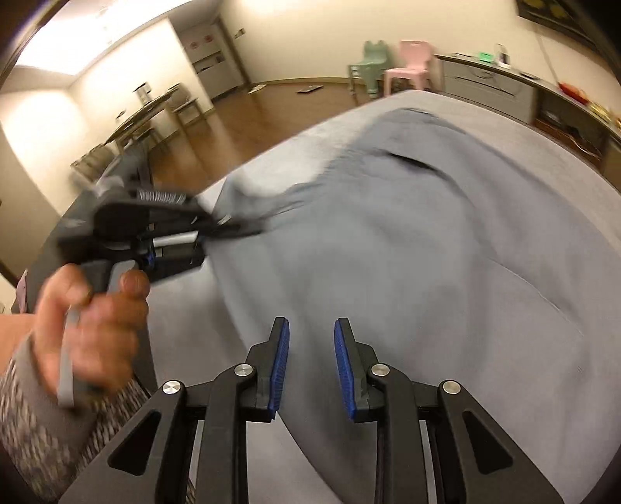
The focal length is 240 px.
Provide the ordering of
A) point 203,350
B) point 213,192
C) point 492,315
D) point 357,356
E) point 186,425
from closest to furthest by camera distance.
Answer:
point 186,425 → point 357,356 → point 492,315 → point 203,350 → point 213,192

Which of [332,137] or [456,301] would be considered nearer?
[456,301]

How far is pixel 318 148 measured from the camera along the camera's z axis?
31.9 cm

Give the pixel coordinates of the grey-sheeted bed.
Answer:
[517,220]

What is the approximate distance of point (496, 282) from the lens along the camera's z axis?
0.149 m

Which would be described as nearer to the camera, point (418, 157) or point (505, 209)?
point (505, 209)

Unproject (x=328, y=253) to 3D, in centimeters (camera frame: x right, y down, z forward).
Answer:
(1.5, -0.5, 19.6)

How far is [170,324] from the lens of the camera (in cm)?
22.3

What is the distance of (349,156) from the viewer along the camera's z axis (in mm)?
279

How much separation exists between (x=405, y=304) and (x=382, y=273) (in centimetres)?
3.0

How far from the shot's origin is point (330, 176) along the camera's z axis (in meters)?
0.263

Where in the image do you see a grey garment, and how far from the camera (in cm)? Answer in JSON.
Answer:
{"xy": [388, 252], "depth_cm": 18.5}

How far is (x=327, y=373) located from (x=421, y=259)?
111 millimetres

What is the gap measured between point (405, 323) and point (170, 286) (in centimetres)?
25.5

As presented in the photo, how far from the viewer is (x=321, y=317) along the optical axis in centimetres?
16.8

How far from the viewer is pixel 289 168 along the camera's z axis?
306mm

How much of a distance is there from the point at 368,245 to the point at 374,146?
6.29 inches

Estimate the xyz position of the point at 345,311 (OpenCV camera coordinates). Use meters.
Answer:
(0.025, 0.036, 0.167)

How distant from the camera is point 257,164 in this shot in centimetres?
33.7
